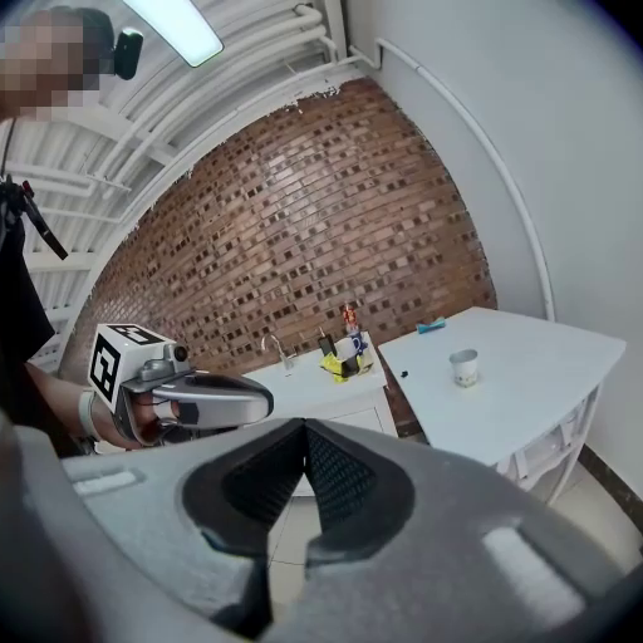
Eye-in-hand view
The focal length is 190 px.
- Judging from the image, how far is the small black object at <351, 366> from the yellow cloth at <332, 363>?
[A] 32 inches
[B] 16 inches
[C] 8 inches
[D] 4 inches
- D
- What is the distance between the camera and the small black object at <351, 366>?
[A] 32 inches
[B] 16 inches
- A
